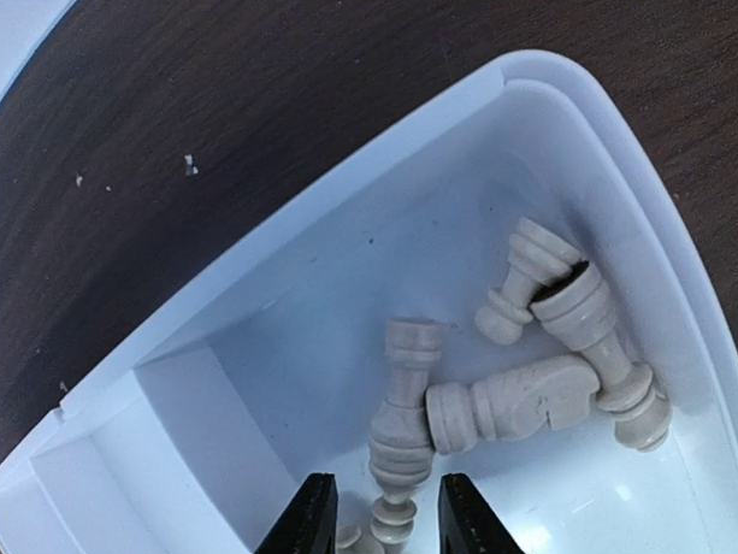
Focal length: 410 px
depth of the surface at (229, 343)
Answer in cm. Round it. It's roughly 11cm from the lens.
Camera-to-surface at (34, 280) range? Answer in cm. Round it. The surface at (34, 280) sits about 14cm away.
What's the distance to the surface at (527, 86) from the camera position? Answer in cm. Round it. Maybe 6cm.
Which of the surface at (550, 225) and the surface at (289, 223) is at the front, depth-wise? It looks like the surface at (289, 223) is nearer.
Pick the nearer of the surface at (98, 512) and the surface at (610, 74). The surface at (610, 74) is closer to the camera.
